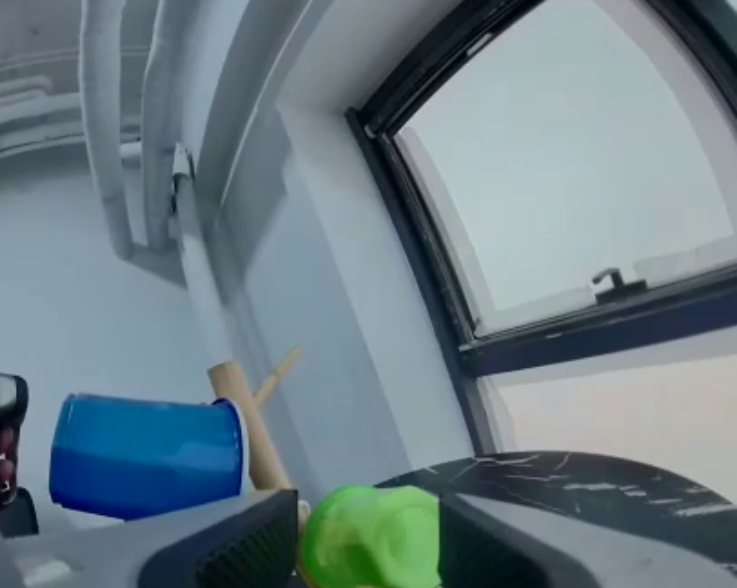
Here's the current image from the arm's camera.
camera-to-spot at (137, 271) distance ... 1.288 metres.
greater camera distance (the spot at (447, 204), the spot at (235, 285)) ... The spot at (235, 285).
estimated 3D distance, the spot at (445, 490) to the spot at (447, 204) ... 0.755 metres.
nearer the camera, the spot at (445, 490) or the spot at (561, 195) ... The spot at (445, 490).
